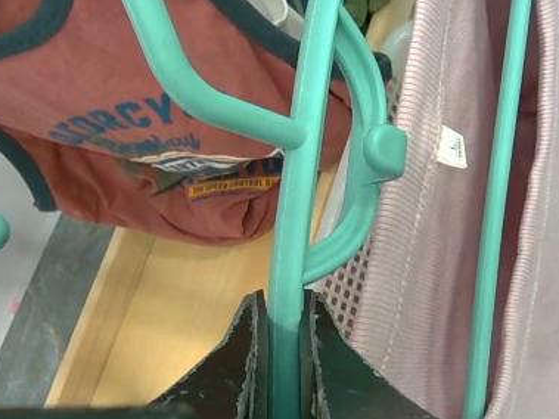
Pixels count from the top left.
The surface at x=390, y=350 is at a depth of 0.165m.
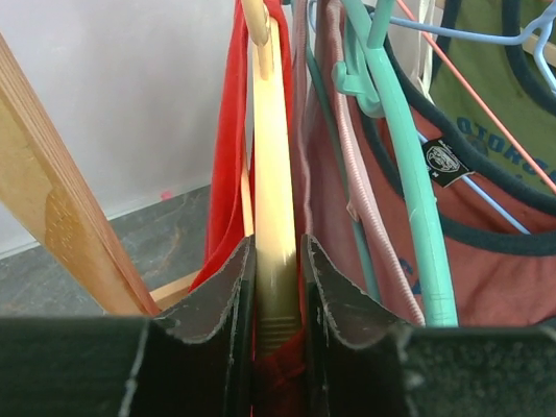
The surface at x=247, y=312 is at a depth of 0.089m.
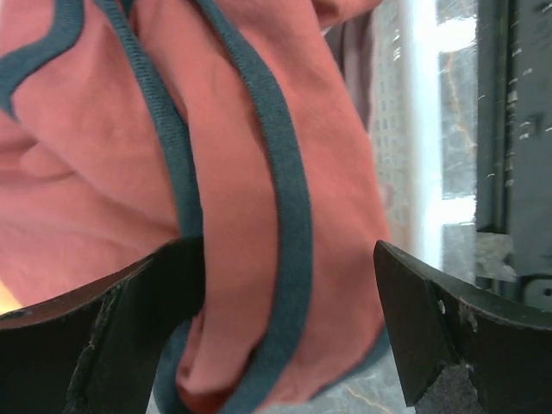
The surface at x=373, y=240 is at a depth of 0.148m.
